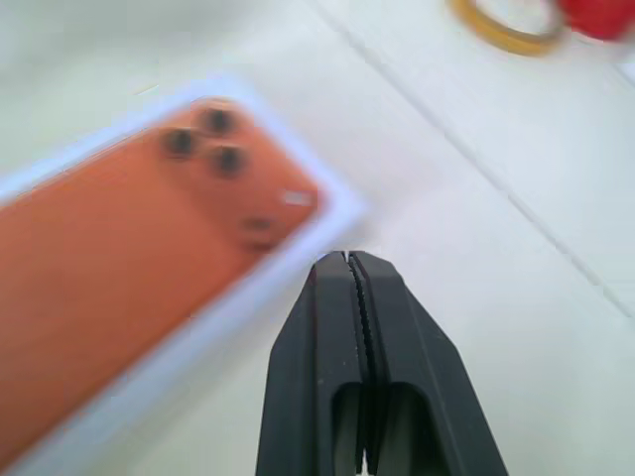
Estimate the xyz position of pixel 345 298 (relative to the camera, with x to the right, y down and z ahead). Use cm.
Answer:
(0.6, 1.1, 7.3)

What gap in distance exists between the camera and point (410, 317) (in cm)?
6.9

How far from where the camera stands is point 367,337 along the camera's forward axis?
6.7 centimetres

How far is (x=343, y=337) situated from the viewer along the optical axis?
2.54 inches

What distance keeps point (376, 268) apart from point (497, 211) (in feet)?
0.577

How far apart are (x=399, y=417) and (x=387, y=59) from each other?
25.0 centimetres

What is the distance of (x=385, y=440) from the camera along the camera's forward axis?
63 millimetres

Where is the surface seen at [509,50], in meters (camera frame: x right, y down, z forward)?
(0.151, -0.144, 0.296)

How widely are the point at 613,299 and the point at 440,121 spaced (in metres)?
0.148

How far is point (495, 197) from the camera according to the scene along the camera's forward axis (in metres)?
0.233

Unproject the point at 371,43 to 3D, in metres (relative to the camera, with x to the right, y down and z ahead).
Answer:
(0.040, -0.131, 0.262)

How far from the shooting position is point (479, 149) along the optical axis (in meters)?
0.247

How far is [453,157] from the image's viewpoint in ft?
0.785

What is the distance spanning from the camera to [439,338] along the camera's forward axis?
0.068 meters

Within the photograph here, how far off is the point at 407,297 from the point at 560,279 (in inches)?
7.64

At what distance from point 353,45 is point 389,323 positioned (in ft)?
0.782

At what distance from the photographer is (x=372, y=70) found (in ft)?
0.826
